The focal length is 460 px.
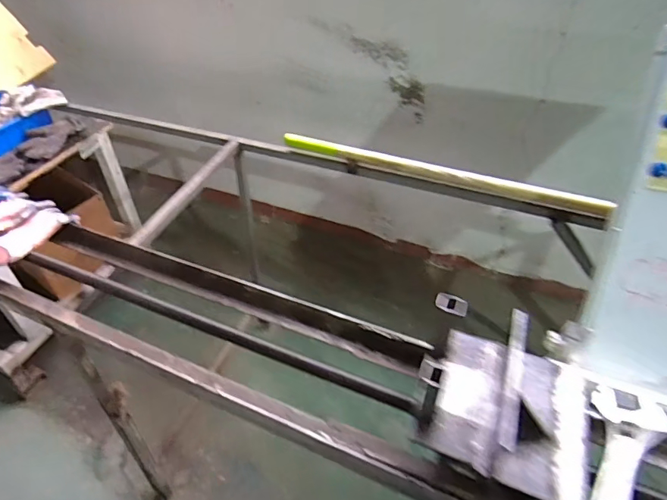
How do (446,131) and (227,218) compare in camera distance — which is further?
(227,218)

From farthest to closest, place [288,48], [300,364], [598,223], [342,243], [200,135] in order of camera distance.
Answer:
[342,243] > [288,48] > [200,135] > [598,223] > [300,364]

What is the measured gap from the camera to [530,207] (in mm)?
1082

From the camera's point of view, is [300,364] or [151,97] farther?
[151,97]

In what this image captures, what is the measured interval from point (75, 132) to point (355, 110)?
98.4 cm

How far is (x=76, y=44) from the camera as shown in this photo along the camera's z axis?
188.7 cm

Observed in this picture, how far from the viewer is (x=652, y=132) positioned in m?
0.875

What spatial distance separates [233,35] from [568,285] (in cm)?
159.9

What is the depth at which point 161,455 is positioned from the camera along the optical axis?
55.48 inches

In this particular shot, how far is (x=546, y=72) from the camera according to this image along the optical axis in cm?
144.0

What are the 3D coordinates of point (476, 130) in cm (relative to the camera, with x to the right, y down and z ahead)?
(54.0, -45.9, 178.9)

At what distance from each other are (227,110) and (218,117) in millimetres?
56

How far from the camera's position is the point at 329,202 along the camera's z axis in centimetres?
205.2

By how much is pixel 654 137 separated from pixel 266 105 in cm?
134.9

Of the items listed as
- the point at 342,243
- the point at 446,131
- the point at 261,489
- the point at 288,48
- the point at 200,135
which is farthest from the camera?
the point at 342,243

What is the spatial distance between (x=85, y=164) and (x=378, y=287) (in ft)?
4.285

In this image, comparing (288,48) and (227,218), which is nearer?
(288,48)

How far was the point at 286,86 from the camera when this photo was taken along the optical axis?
1781 mm

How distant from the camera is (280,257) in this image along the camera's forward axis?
2.100 metres

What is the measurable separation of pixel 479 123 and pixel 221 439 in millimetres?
1453

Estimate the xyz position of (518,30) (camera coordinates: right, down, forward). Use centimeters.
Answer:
(57.0, -68.3, 145.2)

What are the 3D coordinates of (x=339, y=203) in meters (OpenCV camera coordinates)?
(0.024, -0.211, 2.055)

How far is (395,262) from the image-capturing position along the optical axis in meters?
2.079
